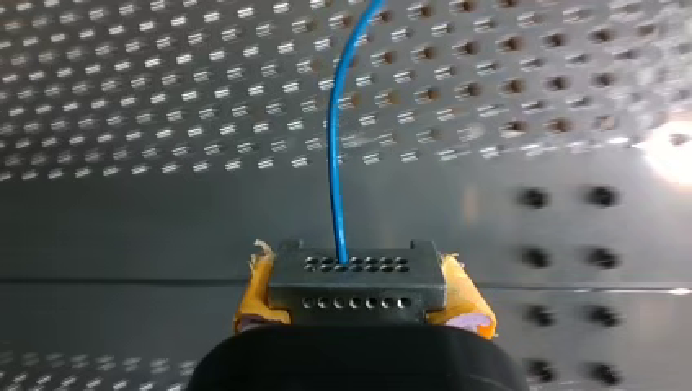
<question>Range to the connector at (358, 276)? Give it in inches. Use a full sentence.</question>
<answer>The distance between the lens and the connector at (358, 276) is 4.7 inches.</answer>
<question>which of the perforated table at (123, 220) and point (676, 158) does the camera see from farther away
Use a full sentence.</question>
<answer>Given the perforated table at (123, 220) and point (676, 158), the farther one from the lens is the perforated table at (123, 220).</answer>
<question>nearer the camera? point (105, 245) or point (660, 323)
Use a full sentence.</question>
<answer>From the camera's viewpoint, the closer of point (105, 245) and point (660, 323) is point (660, 323).</answer>
<question>What is the direct line distance between the connector at (358, 276) and the perforated table at (123, 220)? Give it in inches. Use a full sentence.</question>
<answer>The distance from the connector at (358, 276) to the perforated table at (123, 220) is 8.9 inches.</answer>
<question>I want the one farther from the camera, point (100, 246) or point (611, 194). Use a full sentence.</question>
<answer>Depth comparison of point (100, 246) and point (611, 194): the farther is point (100, 246).</answer>
